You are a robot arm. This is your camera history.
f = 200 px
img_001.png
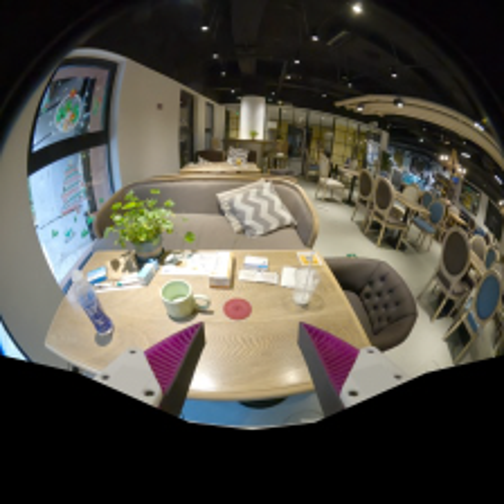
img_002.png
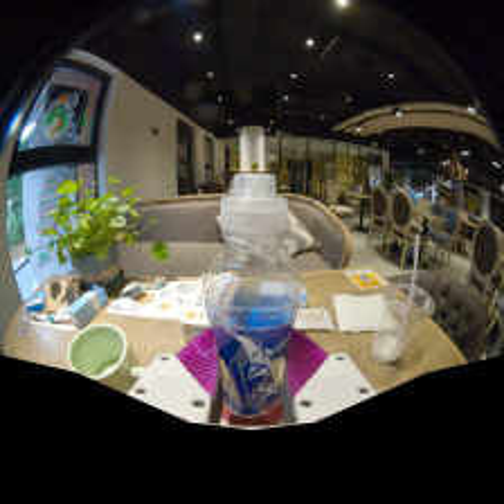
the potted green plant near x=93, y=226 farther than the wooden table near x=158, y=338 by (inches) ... 1.7
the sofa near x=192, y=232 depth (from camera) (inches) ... 54.3
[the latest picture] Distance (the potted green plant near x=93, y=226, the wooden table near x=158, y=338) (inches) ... 11.3
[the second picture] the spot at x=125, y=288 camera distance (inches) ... 16.5
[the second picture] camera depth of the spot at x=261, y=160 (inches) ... 184.3
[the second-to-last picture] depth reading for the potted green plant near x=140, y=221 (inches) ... 26.0
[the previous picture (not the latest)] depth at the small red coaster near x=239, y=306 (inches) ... 24.4
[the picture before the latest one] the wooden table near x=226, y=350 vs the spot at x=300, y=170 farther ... spot at x=300, y=170
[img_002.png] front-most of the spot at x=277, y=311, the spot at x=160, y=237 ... spot at x=277, y=311
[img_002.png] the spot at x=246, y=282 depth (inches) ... 3.7
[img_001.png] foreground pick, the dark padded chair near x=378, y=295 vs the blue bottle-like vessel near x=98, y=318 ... blue bottle-like vessel
